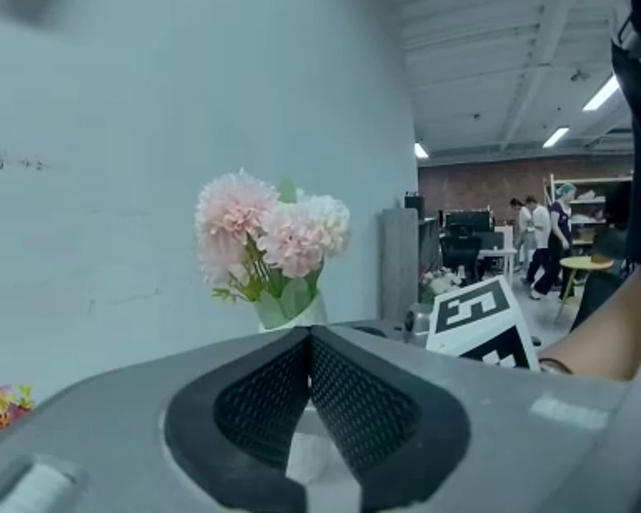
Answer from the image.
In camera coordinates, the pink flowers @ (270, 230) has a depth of 5.9 in.
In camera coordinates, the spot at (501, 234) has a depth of 108.4 in.
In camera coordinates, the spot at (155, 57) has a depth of 9.0 in.
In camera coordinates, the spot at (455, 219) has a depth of 118.5 in.
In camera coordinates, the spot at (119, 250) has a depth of 9.9 in.
